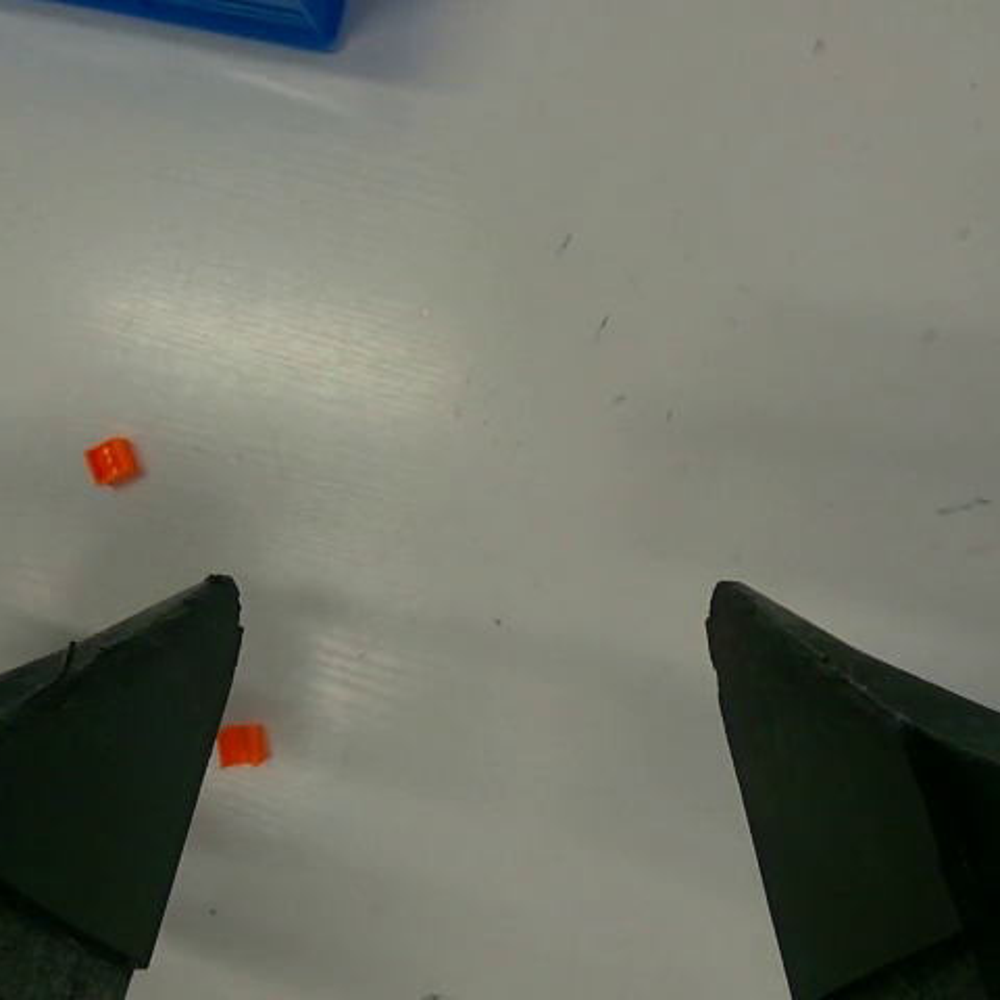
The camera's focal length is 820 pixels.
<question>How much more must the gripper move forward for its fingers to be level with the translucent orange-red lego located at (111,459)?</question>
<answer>149 millimetres</answer>
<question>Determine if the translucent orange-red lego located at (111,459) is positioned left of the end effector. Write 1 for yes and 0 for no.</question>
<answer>1</answer>
